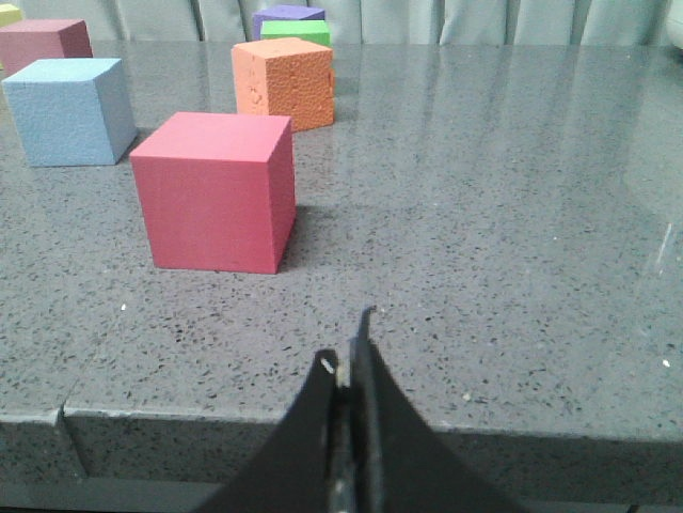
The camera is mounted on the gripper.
<question>Looking at this photo, what's the depth of the spot at pixel (115, 166)? Roughly is fine.</question>
<answer>38 cm</answer>
<question>Compute the depth of the spot at pixel (441, 424) in camera coordinates. Roughly is fine.</question>
<answer>18 cm</answer>
<question>Estimate depth: the spot at pixel (549, 235). Roughly is fine.</question>
<answer>29 cm</answer>
<question>Which one is more distant from the lens: the spot at pixel (72, 42) or the spot at pixel (184, 439)?</question>
<answer>The spot at pixel (72, 42)</answer>
<question>Give me the range from the camera to the spot at pixel (187, 285). Roughly is fine.</question>
<answer>25 cm</answer>
<question>Camera-to-spot at pixel (318, 50) range? Roughly is fine.</question>
<answer>41 cm</answer>
